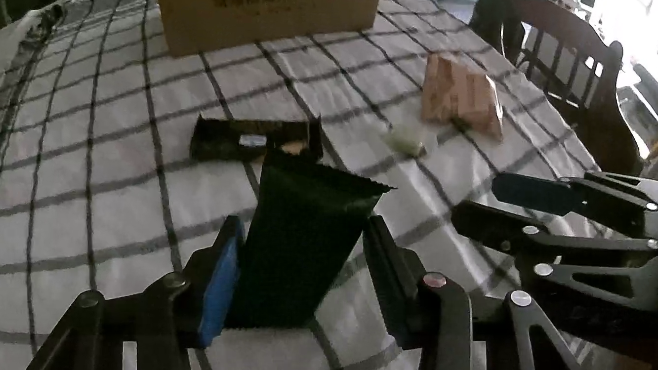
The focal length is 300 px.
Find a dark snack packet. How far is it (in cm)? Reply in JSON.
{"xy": [215, 138], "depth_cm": 20.0}
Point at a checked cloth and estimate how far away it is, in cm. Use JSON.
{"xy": [86, 189], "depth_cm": 17.8}
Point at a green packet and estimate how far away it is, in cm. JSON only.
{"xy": [313, 210], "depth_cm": 11.8}
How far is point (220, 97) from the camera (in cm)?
24.4
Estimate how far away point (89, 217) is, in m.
0.17
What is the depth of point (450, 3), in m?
2.18
